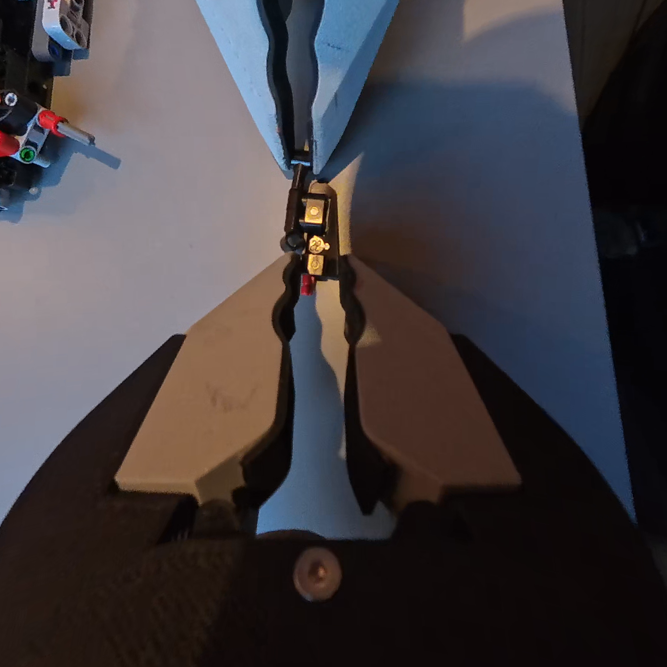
Now find how far the small black sub-assembly near (312,227) is from the pale grey table near (1,335). Answer: 0.147 m.
For point (154,372) and the pale grey table near (1,335), whose distance to the camera is larger? Answer: The pale grey table near (1,335).
Camera distance of the small black sub-assembly near (312,227)? Answer: 0.147 m.
how far is it point (154,372) to point (424,243) Answer: 0.107 m.
Say whether point (348,7) sits closer to the lens than point (424,243) does. True or false? Answer: True.
In this image, which is closer: point (89,339) or point (595,343)? Answer: Point (595,343).
Report the depth value at point (396,114). Answer: 0.149 m.
